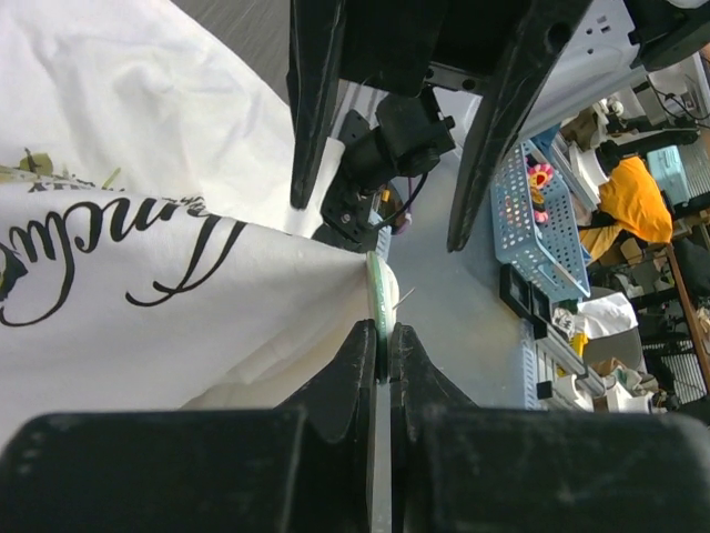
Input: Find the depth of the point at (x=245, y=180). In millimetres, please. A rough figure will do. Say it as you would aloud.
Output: Four hundred seventy-two millimetres.
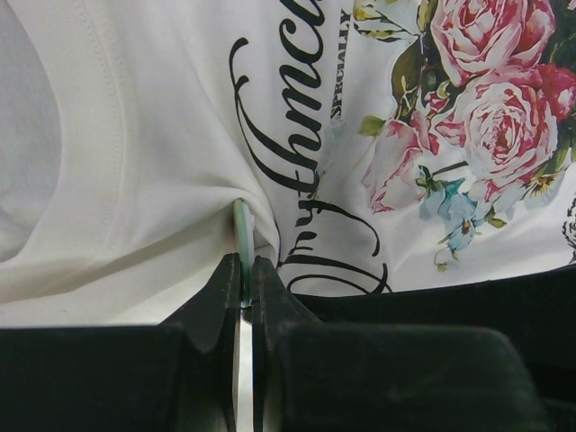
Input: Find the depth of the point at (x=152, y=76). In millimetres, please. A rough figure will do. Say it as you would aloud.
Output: One hundred thirty-six millimetres.
